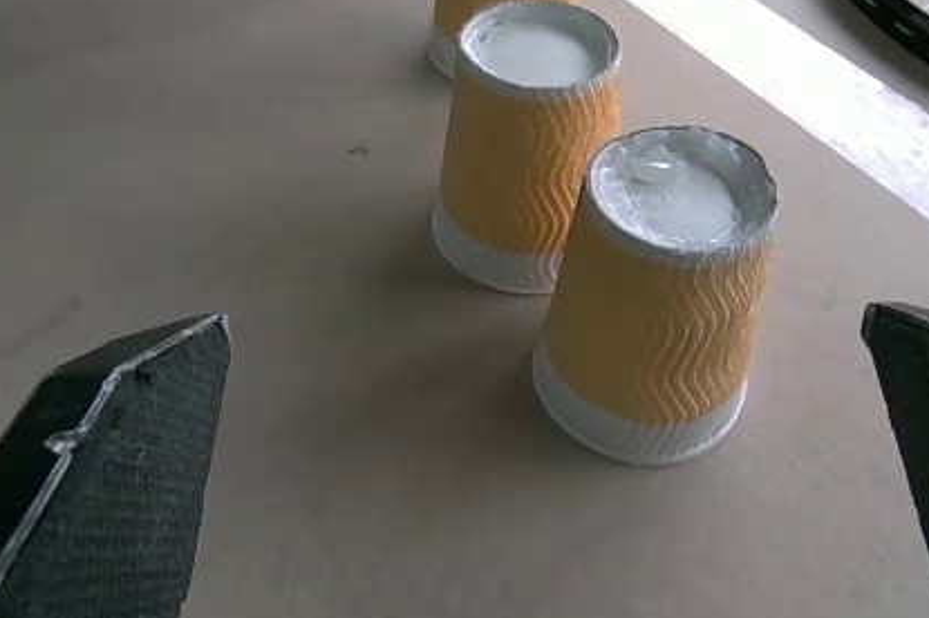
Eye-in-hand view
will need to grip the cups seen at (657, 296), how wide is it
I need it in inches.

2.3 in

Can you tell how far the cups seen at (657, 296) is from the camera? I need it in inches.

9.4 in

